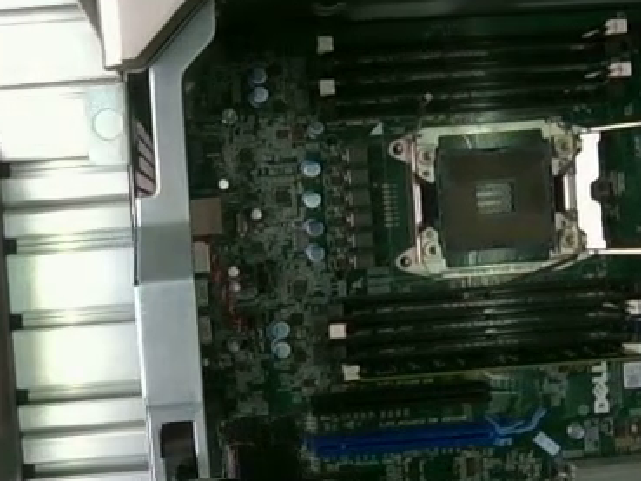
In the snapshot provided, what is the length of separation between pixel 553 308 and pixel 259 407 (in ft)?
0.508

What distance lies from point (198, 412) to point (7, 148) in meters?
0.217

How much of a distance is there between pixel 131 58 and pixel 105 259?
17.9 centimetres

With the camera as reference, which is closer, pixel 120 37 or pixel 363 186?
pixel 120 37

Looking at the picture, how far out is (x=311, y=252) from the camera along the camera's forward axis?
13.20 inches

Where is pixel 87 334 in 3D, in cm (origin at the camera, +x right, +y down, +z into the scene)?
(-12.1, 4.9, 34.4)

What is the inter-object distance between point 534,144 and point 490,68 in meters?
0.044

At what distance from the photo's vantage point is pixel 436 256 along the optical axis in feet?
1.146

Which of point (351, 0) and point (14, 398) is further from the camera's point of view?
point (14, 398)

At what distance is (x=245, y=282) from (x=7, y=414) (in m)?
0.143

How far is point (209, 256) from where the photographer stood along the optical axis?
312 mm

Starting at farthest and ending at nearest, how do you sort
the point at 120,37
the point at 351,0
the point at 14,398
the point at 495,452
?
the point at 495,452 > the point at 14,398 > the point at 351,0 > the point at 120,37

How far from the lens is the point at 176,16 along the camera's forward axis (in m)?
0.190

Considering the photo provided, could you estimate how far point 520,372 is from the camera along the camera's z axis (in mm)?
362

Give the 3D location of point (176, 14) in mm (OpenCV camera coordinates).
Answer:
(-41, -64, 189)

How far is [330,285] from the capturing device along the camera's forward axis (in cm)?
34.5

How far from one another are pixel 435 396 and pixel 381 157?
12.2cm

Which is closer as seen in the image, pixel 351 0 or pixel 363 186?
pixel 351 0

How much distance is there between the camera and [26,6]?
13.15 inches

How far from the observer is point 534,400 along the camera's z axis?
364mm

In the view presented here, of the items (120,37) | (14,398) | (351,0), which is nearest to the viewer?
(120,37)

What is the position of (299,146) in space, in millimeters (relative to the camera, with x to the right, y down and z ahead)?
(-11, -46, 340)

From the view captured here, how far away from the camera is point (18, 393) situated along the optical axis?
1.115 feet
